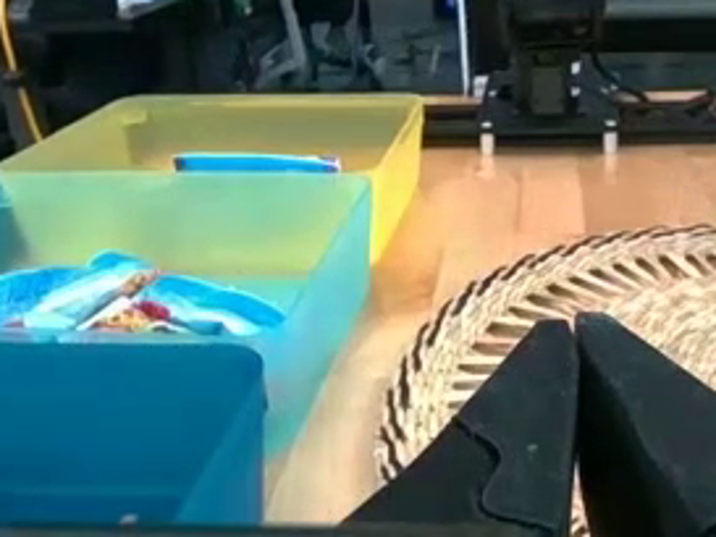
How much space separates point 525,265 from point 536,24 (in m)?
0.273

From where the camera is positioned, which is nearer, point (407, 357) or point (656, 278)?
point (407, 357)

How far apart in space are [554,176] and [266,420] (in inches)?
15.48

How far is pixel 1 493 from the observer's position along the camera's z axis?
39.2cm

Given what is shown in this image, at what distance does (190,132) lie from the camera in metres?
0.747

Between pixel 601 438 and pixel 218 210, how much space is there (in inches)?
18.65

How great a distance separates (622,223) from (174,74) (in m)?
1.821

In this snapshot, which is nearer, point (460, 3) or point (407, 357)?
point (407, 357)

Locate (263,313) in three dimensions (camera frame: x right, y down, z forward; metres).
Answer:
(-0.048, 0.023, 0.462)

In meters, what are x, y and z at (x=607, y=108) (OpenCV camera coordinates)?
(0.226, -0.144, 0.739)

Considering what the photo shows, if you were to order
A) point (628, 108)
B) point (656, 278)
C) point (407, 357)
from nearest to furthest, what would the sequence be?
point (407, 357) < point (656, 278) < point (628, 108)

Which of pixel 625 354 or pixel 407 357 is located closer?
pixel 625 354

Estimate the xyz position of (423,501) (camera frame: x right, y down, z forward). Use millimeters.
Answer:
(5, 17, 62)

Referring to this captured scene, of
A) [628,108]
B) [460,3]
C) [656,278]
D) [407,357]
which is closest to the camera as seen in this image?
[407,357]

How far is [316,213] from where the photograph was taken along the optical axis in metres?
0.526

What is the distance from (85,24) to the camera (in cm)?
200.0

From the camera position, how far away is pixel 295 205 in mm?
527

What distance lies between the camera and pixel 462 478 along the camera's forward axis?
65 millimetres

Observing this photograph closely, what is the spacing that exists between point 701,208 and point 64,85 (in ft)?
6.315

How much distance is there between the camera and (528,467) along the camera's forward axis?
6.6 centimetres

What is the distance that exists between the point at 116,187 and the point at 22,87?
1.664 metres

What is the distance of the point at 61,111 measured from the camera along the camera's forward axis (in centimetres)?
217.1

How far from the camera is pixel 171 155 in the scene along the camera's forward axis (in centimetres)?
75.7
